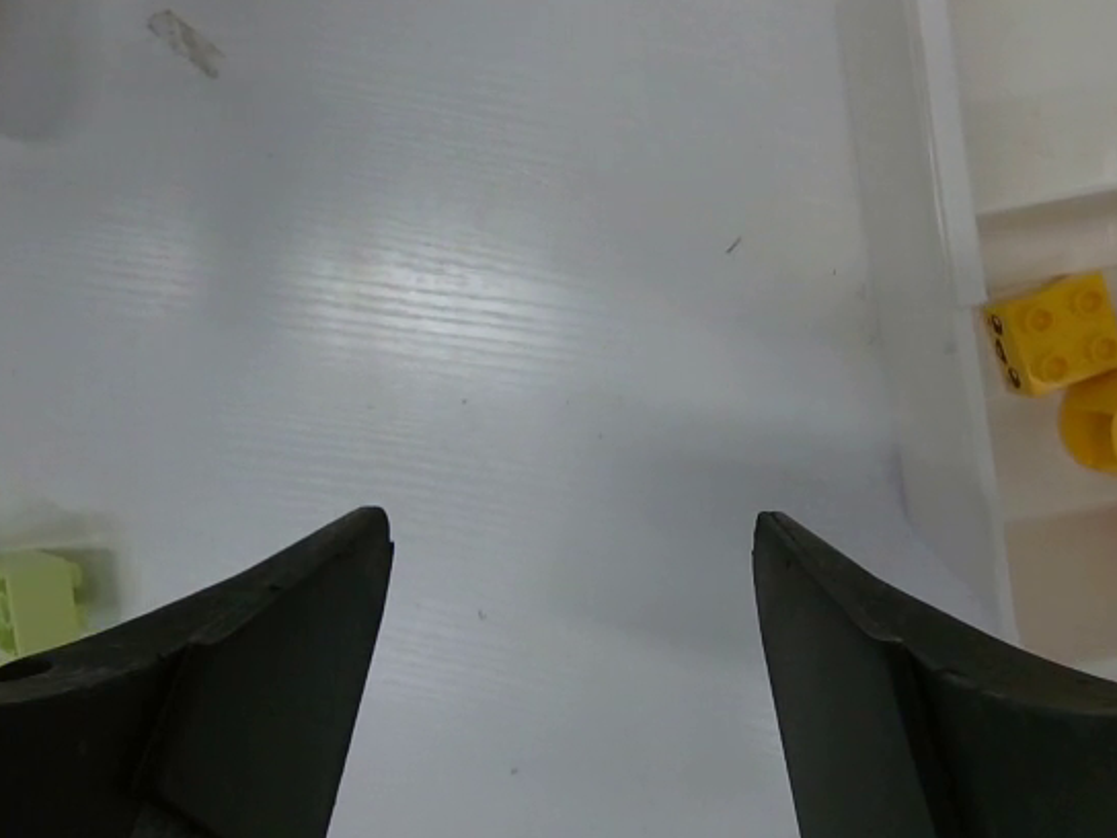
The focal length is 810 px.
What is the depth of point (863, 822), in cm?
8.7
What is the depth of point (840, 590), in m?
0.102
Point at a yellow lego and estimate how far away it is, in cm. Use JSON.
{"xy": [1058, 337], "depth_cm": 25.4}
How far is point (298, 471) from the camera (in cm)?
29.5
